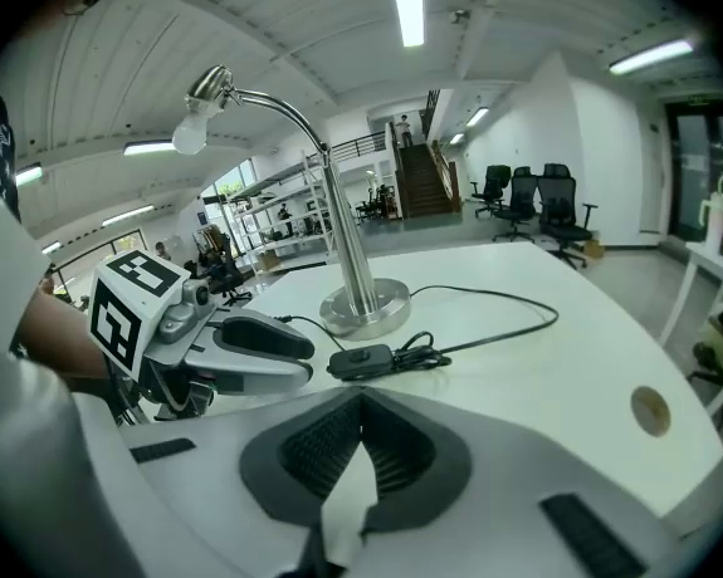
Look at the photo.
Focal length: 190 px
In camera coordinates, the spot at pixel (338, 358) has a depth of 0.2 m.
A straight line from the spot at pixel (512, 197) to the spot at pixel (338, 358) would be 3.6 m long.
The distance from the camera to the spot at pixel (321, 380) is 0.2 m.
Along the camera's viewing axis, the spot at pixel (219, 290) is 2.6 m out.
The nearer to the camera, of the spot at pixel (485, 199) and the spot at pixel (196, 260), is the spot at pixel (485, 199).
